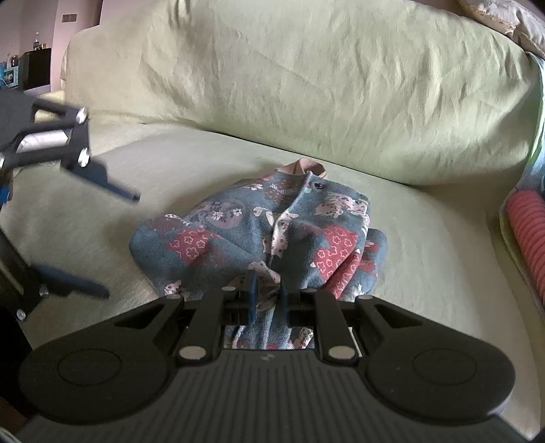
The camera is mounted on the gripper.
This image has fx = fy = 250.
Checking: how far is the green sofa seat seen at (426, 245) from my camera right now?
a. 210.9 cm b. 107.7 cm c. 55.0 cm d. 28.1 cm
d
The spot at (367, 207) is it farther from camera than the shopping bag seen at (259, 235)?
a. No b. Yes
b
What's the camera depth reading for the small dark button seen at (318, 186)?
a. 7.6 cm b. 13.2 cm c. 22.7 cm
c
